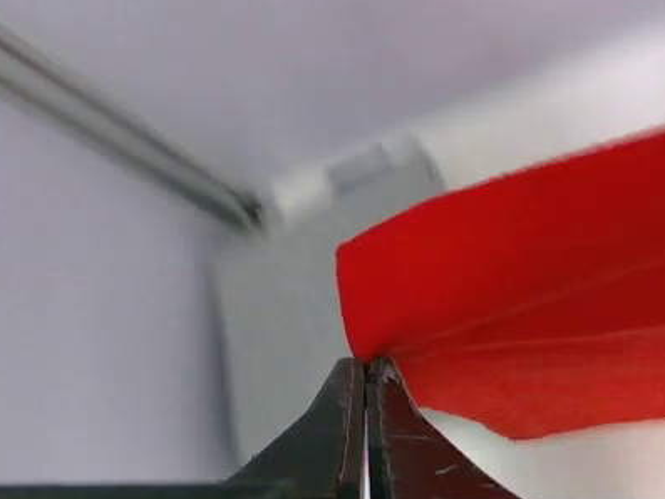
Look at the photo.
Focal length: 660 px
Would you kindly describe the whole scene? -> A bright red piece of fabric extends in from the right, with its near end at the tips of a dark gripper at the bottom of the view. The background is blurry and mostly pale grey and white, with a long, thin bar-like shape at the upper left.
Relative to the camera, is the red cloth at 623,290 farther off than the surface at 417,432? -> Yes
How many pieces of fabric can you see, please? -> Just one
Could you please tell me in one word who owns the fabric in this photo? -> Unknown
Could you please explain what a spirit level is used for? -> A spirit level is used to check whether a surface is perfectly horizontal or vertical.
